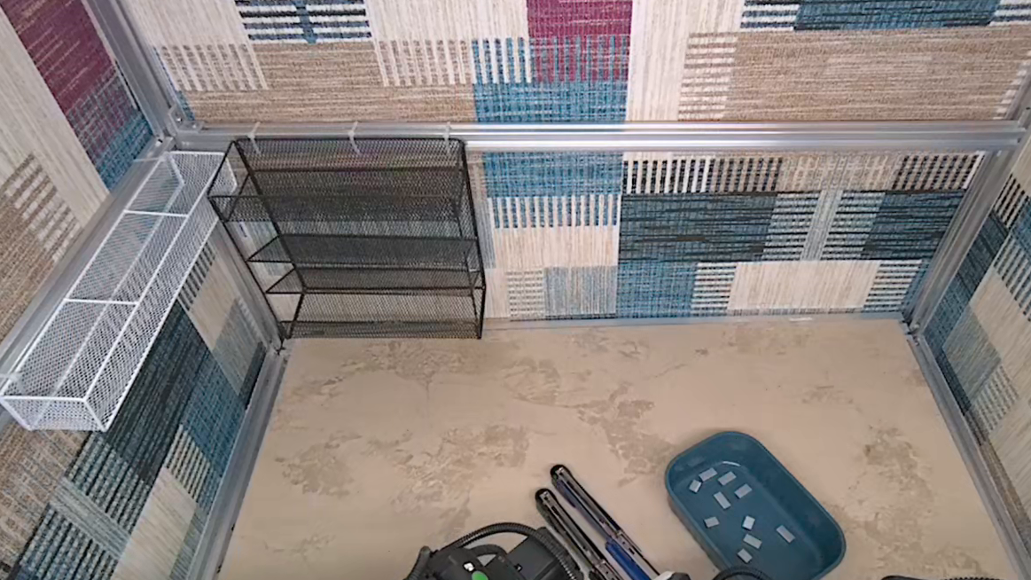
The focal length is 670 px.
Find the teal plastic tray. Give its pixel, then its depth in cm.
(746, 505), 99.3 cm
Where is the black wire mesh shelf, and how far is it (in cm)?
(347, 238), 112.3 cm
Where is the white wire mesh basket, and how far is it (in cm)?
(67, 377), 71.2 cm
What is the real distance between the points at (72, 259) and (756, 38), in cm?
87.6
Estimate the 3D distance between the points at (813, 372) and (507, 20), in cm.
73.6
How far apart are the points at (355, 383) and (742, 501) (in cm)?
67.4
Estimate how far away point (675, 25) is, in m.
0.87
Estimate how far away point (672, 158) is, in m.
1.03
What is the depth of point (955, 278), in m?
1.16
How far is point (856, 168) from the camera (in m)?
1.04
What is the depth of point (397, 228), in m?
1.12
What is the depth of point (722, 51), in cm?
89.6
